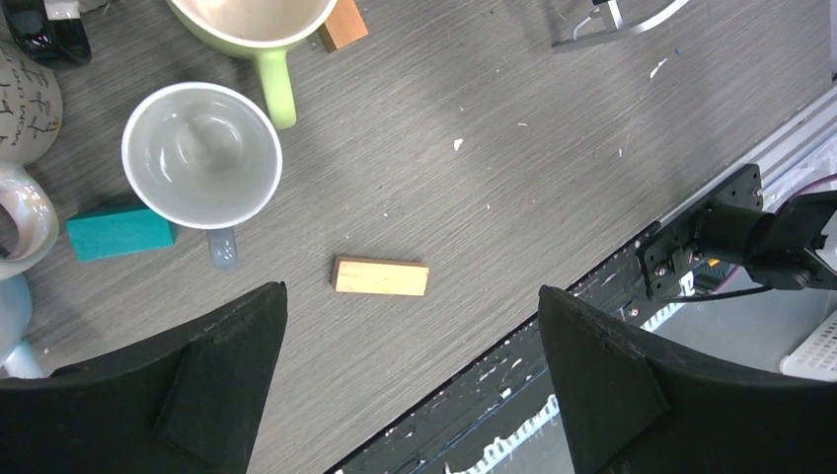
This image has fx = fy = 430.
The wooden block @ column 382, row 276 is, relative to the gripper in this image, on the left.
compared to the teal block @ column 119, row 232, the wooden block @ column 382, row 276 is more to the right in this shot.
